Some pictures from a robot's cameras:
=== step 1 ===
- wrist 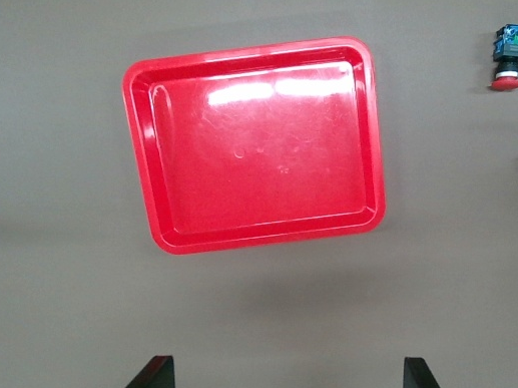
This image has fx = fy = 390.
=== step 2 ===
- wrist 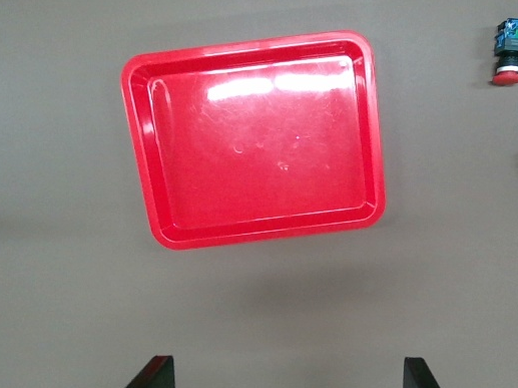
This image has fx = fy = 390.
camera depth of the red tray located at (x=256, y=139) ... 548 mm
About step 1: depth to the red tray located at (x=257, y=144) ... 551 mm
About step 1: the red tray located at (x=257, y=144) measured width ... 332 mm
